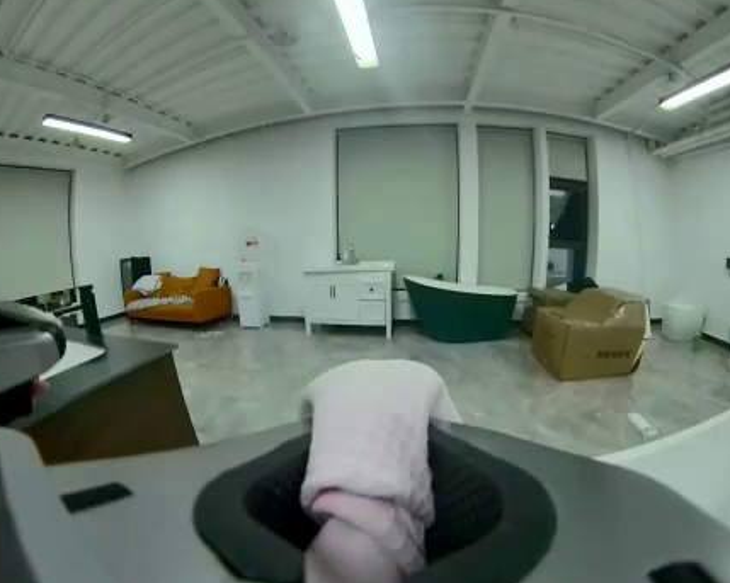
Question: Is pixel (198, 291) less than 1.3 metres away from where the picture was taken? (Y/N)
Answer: N.

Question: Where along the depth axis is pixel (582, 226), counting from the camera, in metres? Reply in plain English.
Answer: Along the camera's viewing axis, pixel (582, 226) is 2.76 metres out.

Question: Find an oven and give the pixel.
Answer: I can't answer that: there isn't an oven in the photo.

